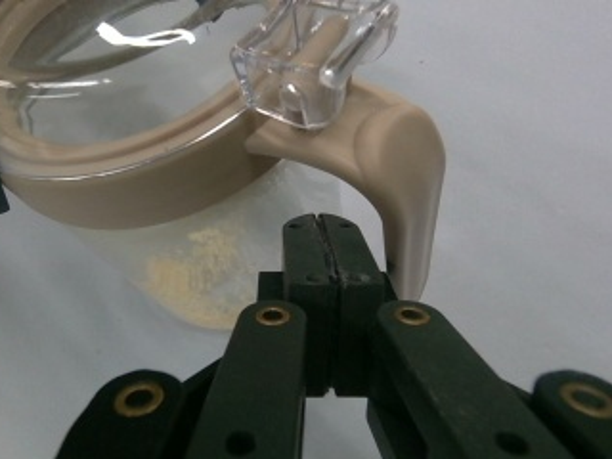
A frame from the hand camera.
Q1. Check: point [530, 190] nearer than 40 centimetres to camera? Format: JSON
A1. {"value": true}

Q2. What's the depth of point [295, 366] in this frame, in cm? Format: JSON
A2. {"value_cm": 5.8}

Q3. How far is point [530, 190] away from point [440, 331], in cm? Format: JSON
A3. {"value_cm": 11.2}

